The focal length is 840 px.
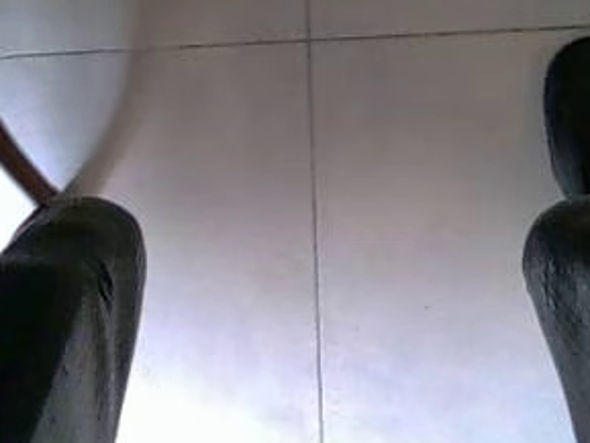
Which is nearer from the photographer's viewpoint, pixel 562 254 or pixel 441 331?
pixel 562 254

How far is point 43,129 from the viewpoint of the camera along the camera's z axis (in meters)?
0.718

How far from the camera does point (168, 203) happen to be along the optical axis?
0.716 m

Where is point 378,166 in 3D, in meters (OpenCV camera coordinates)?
(0.068, -0.045, 0.673)

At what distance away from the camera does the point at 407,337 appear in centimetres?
69.3

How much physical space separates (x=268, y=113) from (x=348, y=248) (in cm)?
13.0

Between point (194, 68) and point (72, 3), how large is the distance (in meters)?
0.121

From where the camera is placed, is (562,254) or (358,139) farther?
(358,139)

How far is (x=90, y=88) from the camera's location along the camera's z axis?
706 mm

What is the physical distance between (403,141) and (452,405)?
0.735 feet

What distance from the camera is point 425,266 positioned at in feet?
2.230

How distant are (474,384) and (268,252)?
0.203m

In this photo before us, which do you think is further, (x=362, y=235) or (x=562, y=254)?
(x=362, y=235)

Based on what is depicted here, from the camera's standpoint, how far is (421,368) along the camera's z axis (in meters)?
0.695

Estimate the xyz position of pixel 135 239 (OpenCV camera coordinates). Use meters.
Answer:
(-0.019, 0.002, 0.100)

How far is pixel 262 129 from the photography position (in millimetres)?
687

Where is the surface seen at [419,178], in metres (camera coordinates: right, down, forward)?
(0.100, -0.035, 0.667)

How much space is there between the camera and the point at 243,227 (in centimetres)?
70.8

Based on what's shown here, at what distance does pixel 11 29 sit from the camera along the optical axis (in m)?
0.704

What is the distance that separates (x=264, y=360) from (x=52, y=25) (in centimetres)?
34.4

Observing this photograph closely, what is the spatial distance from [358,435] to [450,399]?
87 millimetres
